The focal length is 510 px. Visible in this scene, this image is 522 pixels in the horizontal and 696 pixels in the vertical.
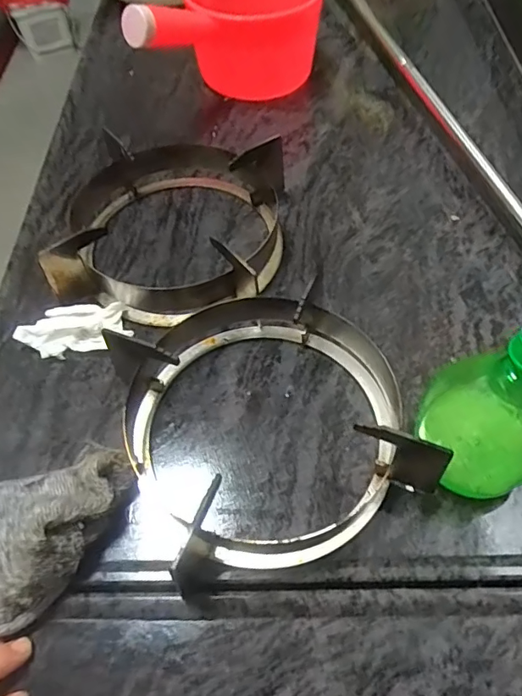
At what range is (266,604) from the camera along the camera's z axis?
1.086 ft

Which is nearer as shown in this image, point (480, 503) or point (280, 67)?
point (480, 503)

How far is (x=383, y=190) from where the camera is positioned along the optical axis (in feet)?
1.81

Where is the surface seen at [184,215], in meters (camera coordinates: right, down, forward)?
(-0.080, -0.138, 0.534)

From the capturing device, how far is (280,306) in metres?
0.41

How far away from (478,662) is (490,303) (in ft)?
0.95

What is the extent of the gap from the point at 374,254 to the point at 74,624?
1.291 ft

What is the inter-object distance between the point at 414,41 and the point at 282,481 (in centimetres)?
66.3

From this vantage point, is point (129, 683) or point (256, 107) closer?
point (129, 683)

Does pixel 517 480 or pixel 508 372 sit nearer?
pixel 508 372

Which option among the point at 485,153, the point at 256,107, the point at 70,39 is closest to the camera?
the point at 485,153

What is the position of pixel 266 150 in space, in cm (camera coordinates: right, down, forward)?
(0.5, -18.9, 49.0)

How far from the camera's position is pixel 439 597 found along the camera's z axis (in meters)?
0.33

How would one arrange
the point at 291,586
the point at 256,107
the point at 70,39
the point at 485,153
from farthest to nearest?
the point at 70,39 > the point at 256,107 > the point at 485,153 > the point at 291,586

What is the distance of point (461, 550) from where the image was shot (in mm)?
347

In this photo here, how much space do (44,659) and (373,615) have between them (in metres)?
0.21

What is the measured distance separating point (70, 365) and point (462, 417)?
0.32m

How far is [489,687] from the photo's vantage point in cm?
30.6

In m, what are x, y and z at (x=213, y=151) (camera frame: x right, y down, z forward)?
(-0.050, -0.204, 0.532)

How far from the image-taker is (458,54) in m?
0.69

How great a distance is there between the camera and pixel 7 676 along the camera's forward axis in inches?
12.35

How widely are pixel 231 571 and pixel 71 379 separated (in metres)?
0.21

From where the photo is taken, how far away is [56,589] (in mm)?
324
